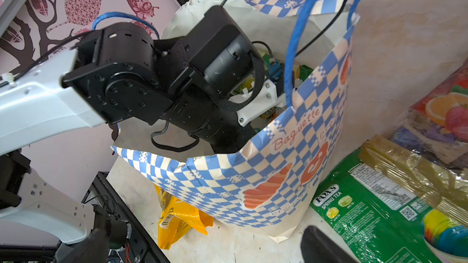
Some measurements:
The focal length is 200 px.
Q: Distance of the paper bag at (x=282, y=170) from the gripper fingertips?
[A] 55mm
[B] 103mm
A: B
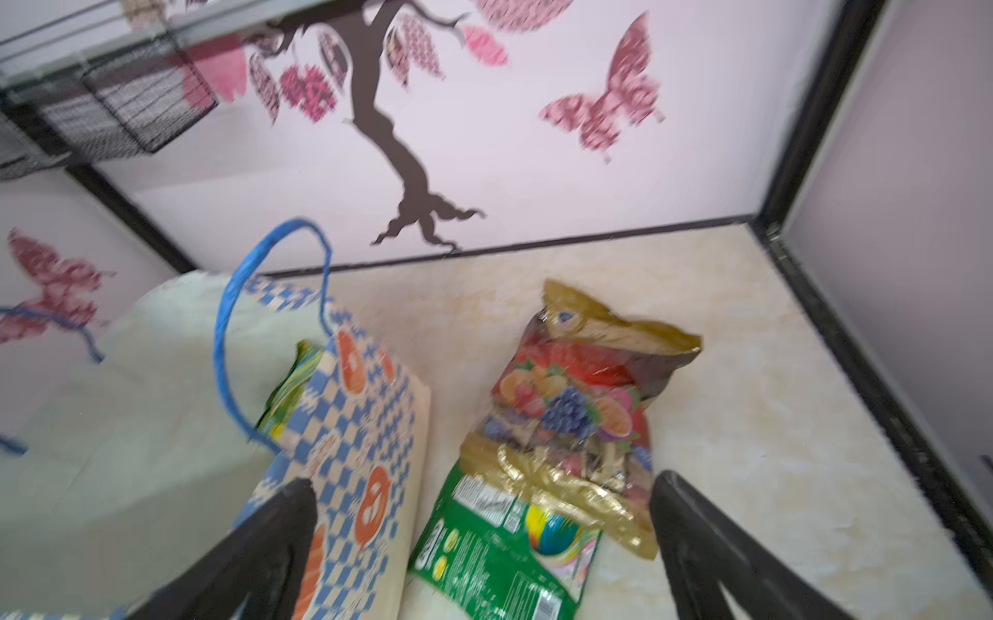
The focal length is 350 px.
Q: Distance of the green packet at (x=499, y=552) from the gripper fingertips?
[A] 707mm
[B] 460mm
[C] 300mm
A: C
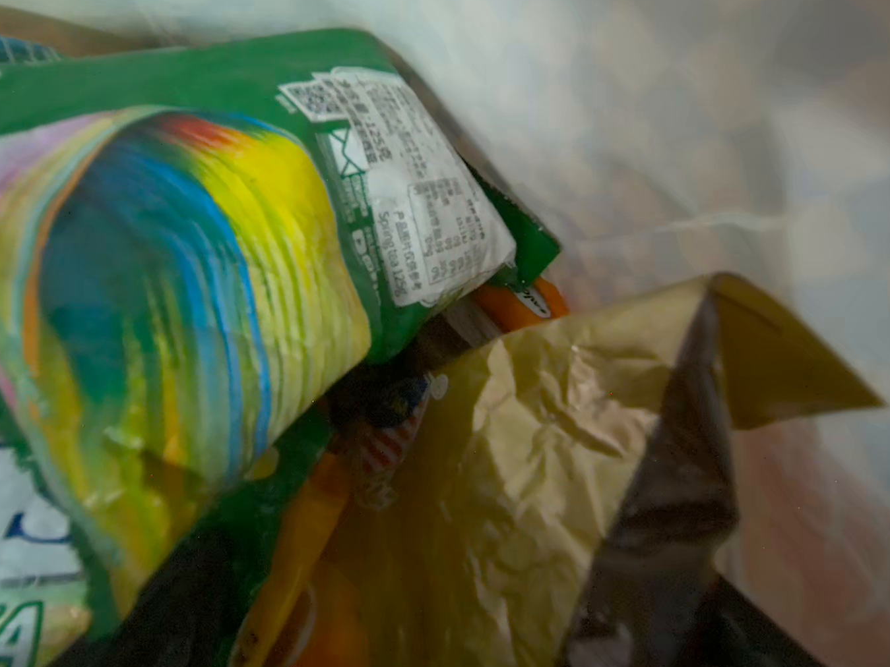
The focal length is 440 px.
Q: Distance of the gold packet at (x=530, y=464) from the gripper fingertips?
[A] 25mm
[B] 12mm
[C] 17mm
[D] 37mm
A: D
